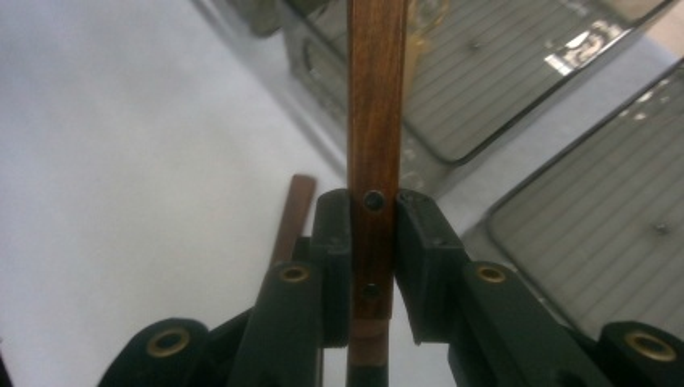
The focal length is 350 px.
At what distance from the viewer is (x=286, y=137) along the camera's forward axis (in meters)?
0.25

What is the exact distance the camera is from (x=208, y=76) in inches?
10.52

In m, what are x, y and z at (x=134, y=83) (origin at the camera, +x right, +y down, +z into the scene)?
(-0.157, -0.084, 0.264)

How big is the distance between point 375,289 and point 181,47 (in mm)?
269

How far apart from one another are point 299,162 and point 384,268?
0.542ft

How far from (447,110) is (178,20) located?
229 millimetres

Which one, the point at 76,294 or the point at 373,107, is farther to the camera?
the point at 76,294

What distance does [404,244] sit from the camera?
0.08m

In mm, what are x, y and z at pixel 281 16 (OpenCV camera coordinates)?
(-37, -108, 213)

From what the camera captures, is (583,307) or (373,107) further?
(583,307)

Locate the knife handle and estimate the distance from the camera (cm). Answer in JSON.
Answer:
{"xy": [376, 121], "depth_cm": 8.0}

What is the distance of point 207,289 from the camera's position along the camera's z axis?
214 millimetres

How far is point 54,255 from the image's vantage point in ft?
0.72

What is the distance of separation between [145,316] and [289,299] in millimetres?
190

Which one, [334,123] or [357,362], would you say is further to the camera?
[334,123]

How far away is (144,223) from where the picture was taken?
227 millimetres

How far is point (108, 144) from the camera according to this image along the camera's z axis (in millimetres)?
246

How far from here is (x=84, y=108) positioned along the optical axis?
0.840 ft
